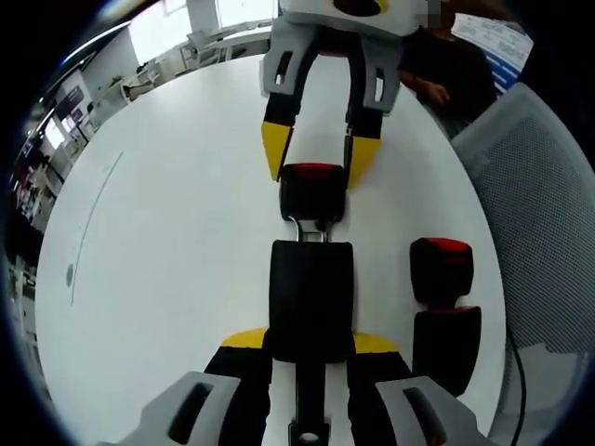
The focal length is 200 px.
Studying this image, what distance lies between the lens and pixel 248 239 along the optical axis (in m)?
0.15

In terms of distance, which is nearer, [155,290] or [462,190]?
[155,290]

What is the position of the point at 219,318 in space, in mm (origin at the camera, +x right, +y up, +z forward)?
(-64, -60, 127)

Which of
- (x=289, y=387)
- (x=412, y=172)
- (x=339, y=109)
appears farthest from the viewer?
(x=339, y=109)

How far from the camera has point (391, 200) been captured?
0.17 meters

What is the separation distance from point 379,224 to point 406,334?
3.64 inches

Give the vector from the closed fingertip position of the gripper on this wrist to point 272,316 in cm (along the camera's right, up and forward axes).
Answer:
(-2.1, 1.6, -1.7)

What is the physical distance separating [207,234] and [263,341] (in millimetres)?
105

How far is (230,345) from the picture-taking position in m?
0.08

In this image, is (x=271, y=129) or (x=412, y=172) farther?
(x=412, y=172)

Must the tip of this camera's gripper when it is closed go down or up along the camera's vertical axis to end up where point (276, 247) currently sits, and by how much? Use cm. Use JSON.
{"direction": "up", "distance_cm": 5.2}

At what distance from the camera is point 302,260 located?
11.1cm

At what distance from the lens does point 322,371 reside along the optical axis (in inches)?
3.98

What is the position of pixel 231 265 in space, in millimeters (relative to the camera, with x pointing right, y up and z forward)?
(-58, -22, 143)

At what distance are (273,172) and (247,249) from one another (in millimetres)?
66

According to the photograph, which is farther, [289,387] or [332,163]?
[332,163]

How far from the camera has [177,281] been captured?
0.14 m

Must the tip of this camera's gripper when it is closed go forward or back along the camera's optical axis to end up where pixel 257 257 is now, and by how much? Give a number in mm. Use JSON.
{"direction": "forward", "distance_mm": 30}

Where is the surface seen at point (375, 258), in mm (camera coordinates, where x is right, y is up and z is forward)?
(54, -17, 146)

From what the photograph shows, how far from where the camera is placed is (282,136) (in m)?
0.13

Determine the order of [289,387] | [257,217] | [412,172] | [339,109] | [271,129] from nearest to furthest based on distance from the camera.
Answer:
[289,387]
[271,129]
[257,217]
[412,172]
[339,109]

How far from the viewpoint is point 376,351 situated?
7.7cm

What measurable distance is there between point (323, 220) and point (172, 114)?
34.5cm

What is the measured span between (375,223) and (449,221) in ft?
0.28

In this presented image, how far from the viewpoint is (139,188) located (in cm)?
17.7

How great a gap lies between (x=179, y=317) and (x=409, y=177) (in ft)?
0.82

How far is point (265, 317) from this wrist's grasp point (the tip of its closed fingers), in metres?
0.04
